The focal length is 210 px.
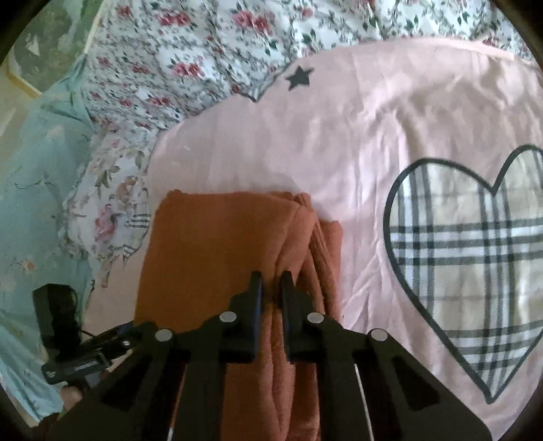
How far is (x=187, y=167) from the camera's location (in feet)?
1.047

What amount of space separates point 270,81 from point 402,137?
199 millimetres

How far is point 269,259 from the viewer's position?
0.427ft

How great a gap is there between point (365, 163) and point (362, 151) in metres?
0.012

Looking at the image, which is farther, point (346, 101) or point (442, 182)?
point (346, 101)

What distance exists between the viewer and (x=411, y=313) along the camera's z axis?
12.0 cm

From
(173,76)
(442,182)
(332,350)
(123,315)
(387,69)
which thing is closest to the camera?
(332,350)

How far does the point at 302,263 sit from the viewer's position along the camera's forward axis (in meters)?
0.135

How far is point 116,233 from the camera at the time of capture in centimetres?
45.4

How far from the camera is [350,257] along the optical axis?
0.160 meters

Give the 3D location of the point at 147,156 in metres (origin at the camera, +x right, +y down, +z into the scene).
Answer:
(-0.291, -0.173, 0.422)

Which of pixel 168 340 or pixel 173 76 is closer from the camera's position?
pixel 168 340

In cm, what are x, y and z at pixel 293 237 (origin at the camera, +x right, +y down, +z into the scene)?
(1.5, 0.5, 13.6)

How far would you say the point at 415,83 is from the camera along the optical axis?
0.140 meters

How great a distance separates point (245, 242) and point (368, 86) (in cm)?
20.1

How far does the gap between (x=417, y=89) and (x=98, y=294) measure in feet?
2.617

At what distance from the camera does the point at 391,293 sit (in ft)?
0.441

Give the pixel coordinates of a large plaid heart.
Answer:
[475, 265]

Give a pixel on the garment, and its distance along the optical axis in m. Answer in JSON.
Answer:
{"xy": [217, 251], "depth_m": 0.156}
